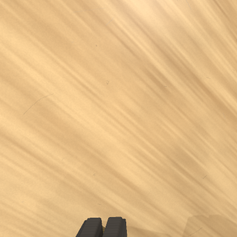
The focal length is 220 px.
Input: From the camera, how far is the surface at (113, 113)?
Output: The depth of the surface at (113, 113) is 5.7 inches.
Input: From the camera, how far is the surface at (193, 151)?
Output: The depth of the surface at (193, 151) is 6.0 inches.
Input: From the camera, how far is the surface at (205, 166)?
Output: The depth of the surface at (205, 166) is 6.1 inches.
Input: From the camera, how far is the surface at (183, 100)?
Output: The depth of the surface at (183, 100) is 6.0 inches.
